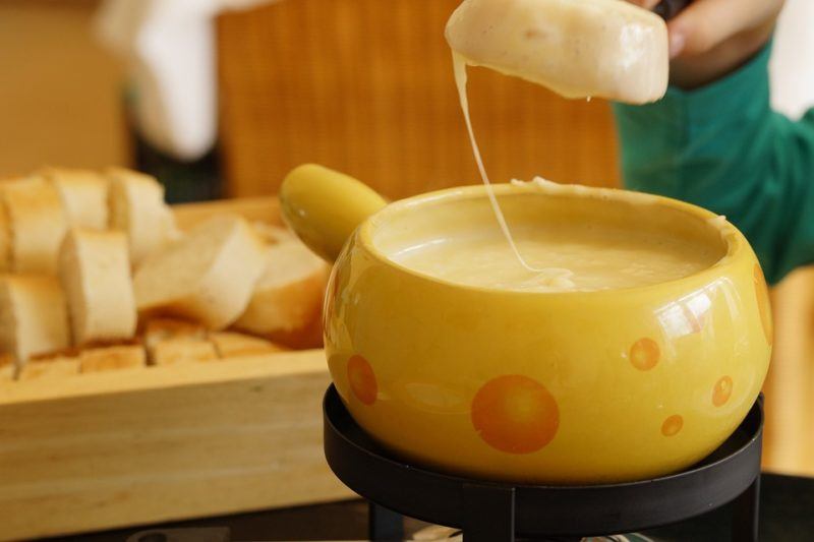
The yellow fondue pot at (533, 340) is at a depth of 25.8 inches.
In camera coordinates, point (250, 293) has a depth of 44.6 inches.
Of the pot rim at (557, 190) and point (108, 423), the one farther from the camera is point (108, 423).
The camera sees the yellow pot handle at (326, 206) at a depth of 31.5 inches.
